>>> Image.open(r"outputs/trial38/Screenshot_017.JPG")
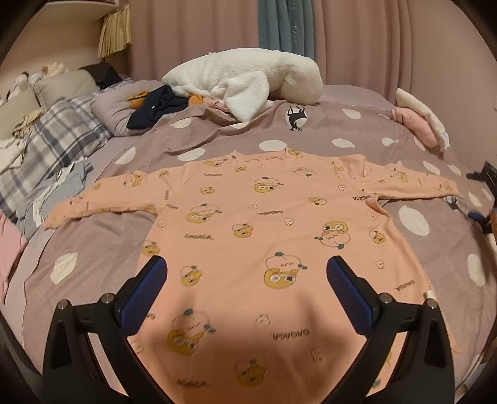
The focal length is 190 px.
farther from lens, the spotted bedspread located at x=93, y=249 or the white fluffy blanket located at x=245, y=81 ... white fluffy blanket
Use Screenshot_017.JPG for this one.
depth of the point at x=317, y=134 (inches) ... 19
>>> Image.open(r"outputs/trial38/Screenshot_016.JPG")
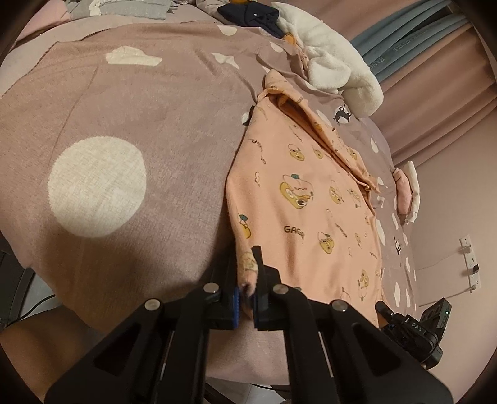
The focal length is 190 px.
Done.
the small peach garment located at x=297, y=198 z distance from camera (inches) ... 7
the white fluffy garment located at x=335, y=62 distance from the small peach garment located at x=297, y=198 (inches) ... 23
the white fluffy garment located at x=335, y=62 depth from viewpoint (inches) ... 18
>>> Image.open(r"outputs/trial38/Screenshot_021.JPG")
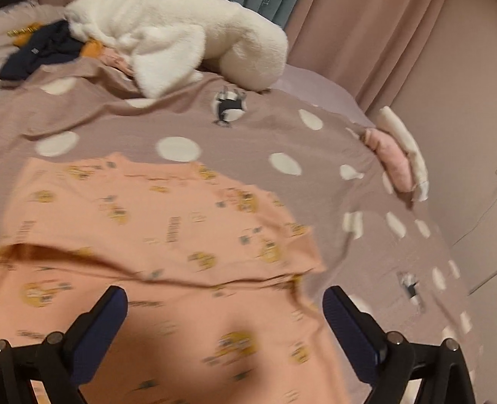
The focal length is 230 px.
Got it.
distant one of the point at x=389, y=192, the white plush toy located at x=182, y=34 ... point at x=389, y=192
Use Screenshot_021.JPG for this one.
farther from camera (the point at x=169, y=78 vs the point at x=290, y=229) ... point at x=169, y=78
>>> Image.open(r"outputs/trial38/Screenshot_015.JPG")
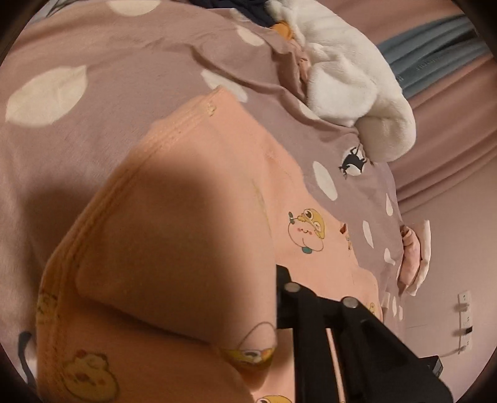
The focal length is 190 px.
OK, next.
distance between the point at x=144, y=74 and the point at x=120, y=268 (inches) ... 5
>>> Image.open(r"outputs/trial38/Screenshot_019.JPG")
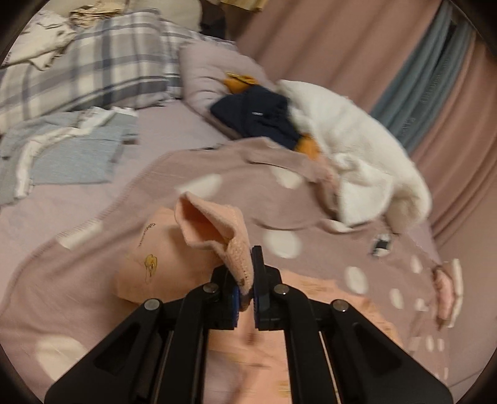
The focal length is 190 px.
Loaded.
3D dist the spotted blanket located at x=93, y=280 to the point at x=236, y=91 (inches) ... 23
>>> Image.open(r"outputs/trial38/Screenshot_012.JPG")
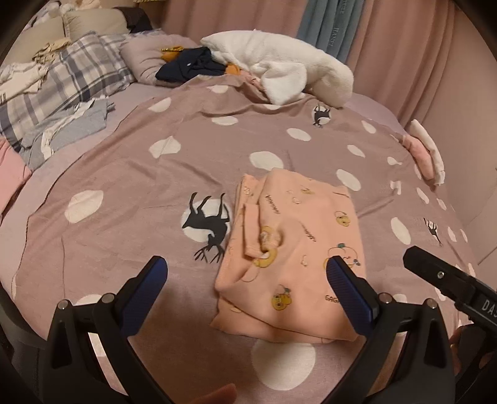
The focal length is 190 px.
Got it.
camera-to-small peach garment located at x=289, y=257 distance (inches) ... 7
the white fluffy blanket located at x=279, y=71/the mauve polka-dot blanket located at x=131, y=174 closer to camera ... mauve polka-dot blanket
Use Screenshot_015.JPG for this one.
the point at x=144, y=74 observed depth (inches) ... 4
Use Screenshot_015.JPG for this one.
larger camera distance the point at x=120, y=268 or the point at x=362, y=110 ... point at x=362, y=110
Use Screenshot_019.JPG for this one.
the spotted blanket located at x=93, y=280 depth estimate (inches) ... 5
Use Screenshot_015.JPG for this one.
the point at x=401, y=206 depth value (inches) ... 47
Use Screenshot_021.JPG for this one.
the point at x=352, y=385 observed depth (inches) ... 7
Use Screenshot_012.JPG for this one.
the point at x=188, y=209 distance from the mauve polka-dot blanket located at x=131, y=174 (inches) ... 4
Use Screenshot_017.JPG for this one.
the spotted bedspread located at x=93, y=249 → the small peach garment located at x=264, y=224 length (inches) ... 10
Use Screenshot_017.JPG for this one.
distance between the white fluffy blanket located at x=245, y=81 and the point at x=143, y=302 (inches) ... 22
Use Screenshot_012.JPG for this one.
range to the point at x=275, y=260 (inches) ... 7
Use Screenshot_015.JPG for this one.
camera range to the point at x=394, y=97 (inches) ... 11
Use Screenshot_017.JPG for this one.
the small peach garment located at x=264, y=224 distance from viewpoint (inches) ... 9
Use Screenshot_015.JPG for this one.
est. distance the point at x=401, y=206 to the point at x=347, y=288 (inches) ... 61
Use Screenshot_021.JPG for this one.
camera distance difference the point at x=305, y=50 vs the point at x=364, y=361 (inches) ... 38
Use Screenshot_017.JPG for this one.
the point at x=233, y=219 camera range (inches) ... 9
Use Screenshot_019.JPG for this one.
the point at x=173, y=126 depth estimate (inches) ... 16
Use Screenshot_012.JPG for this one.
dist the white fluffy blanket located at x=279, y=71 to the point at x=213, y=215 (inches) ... 20
